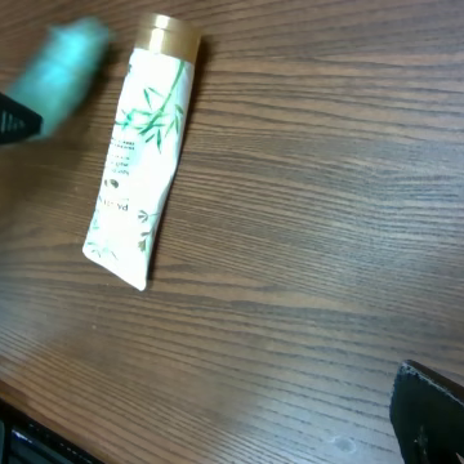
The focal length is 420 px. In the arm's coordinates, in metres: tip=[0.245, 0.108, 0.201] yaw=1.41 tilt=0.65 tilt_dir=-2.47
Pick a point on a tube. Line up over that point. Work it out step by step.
Tube: at (152, 110)
Where the gripper would land: (345, 279)
Offset right in the picture ≈ -0.132 m
Offset up in the picture ≈ 0.123 m
Picture right, in the arm's axes = (cos(yaw), sin(yaw)) = (cos(1.41), sin(1.41)) = (0.160, 0.987)
Picture up, in the arm's axes = (-sin(yaw), cos(yaw)) = (-0.987, 0.160)
Move = offset right × picture right + offset up × picture up = -0.132 × (0.160, 0.987) + 0.123 × (-0.987, 0.160) = (-0.143, -0.111) m
Goal = tip + move = (0.245, 0.108) + (-0.143, -0.111) = (0.102, -0.003) m
Distance to move = √((-0.143)² + (-0.111)²) = 0.181 m
Lined up before the move (within 0.02 m)? 0.181 ≥ 0.02, so no
